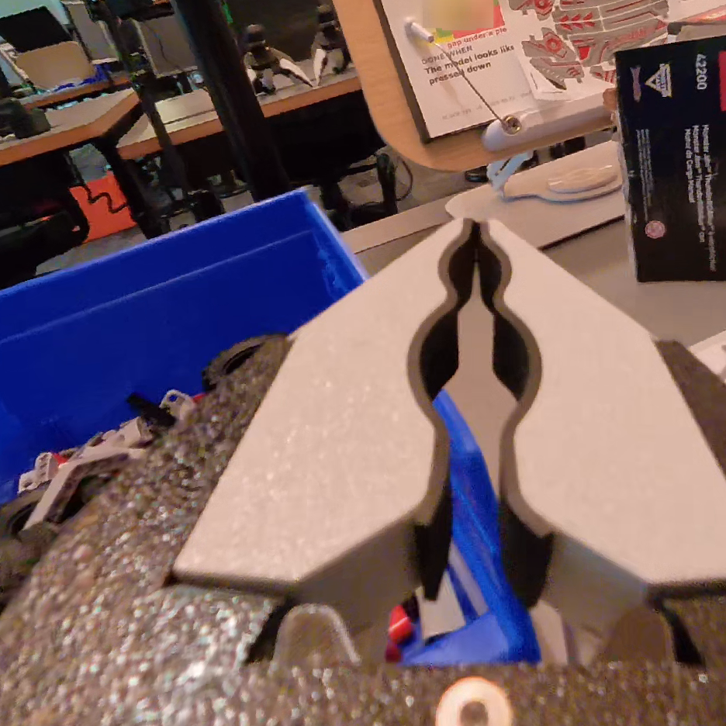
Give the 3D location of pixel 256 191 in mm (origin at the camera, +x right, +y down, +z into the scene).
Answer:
(-125, -216, 789)

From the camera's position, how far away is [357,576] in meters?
0.071

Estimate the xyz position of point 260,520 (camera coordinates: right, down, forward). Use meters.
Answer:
(-0.010, 0.017, 0.076)

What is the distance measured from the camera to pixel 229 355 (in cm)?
38.0

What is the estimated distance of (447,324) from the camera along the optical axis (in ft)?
0.342

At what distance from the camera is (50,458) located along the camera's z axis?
387 millimetres

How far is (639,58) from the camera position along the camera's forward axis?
290 millimetres

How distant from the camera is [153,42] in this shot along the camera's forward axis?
3.292m

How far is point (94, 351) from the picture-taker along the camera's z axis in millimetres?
396

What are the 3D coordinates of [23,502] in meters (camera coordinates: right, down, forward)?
(-0.150, 0.060, 0.331)

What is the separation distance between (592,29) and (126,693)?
0.420m

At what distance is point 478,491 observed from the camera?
0.489ft

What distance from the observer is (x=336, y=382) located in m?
0.092
